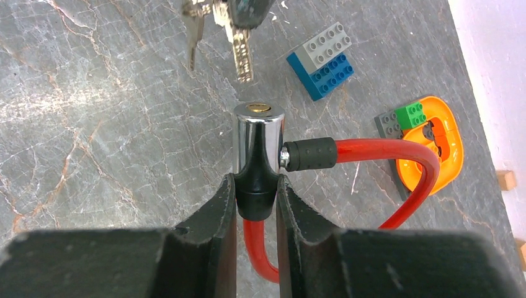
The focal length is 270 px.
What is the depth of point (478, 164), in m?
0.468
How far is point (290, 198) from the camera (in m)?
0.106
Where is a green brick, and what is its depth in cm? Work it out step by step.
Pixel: (411, 118)
Edges: (398, 120), (422, 112)
Apparent span = sqrt((422 - 398)^2 + (120 - 112)^2) = 25 px
Physical span ≈ 3.5 cm
Depth = focal length * physical span / apparent span = 270 * 3.5 / 25 = 37.8 cm
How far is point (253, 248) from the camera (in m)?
0.159
